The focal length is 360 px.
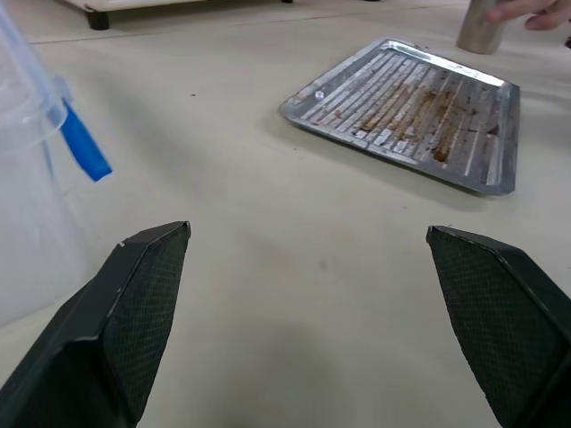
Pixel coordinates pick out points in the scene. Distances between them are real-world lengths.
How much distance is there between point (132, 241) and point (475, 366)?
0.080 metres

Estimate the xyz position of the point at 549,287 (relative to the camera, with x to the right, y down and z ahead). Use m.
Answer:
(0.049, 0.014, 0.065)

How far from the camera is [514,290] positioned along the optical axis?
2.64 inches

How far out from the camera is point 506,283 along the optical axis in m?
0.069

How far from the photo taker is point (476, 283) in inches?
3.13

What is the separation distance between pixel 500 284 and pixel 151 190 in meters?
0.149

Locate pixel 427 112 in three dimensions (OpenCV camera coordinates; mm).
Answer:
(107, -77, 268)

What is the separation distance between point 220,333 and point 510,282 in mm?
82

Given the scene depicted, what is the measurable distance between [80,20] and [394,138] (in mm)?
327

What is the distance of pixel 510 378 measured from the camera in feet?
0.219

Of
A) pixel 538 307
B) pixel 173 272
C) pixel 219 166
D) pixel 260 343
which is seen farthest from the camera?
pixel 219 166

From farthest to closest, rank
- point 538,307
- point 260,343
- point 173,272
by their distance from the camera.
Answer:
1. point 260,343
2. point 173,272
3. point 538,307

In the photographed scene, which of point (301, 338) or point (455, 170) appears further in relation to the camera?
point (455, 170)

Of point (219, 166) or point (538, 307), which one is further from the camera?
point (219, 166)

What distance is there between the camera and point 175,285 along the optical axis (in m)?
0.090

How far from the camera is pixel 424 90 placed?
0.984 ft

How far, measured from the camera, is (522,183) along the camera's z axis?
218 mm

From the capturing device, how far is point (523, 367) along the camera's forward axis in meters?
0.064

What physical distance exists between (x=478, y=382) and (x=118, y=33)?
1.246 feet

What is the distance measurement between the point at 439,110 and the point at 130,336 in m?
0.277

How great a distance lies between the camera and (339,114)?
245mm

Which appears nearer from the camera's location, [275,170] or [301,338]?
[301,338]

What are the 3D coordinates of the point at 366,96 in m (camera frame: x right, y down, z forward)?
(0.062, -0.091, 0.274)
